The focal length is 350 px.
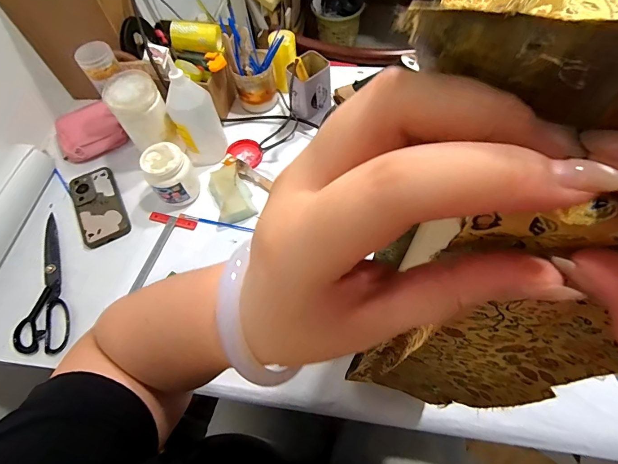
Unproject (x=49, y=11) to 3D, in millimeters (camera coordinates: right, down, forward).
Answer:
(-459, -389, 656)

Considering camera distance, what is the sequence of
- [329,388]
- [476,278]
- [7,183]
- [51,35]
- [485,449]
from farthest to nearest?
[485,449]
[51,35]
[7,183]
[329,388]
[476,278]

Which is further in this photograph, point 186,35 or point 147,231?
point 186,35

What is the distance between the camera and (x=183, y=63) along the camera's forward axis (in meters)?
0.697

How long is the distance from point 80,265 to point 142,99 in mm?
299

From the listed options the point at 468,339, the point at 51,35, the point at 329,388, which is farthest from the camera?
the point at 51,35

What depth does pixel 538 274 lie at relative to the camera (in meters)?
0.102

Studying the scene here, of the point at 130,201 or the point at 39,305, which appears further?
the point at 130,201

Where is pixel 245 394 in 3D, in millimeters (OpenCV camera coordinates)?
(-90, 231, 495)

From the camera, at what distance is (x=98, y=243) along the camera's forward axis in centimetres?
62.5

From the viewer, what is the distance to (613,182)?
0.081 meters

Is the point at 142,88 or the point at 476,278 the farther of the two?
the point at 142,88

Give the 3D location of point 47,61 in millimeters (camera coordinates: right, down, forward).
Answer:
(-526, -342, 743)

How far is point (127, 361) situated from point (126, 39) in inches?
25.20

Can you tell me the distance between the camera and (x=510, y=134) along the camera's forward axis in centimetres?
9.8

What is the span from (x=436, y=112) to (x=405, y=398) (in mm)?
462

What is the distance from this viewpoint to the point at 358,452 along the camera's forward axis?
55.7 centimetres

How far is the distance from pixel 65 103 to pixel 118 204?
0.333m

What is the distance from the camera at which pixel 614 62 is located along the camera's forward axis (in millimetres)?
81

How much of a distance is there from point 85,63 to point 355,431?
76.8 cm

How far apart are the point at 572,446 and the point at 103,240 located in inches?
29.79

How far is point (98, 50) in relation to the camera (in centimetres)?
60.7

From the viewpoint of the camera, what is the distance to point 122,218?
2.103 feet
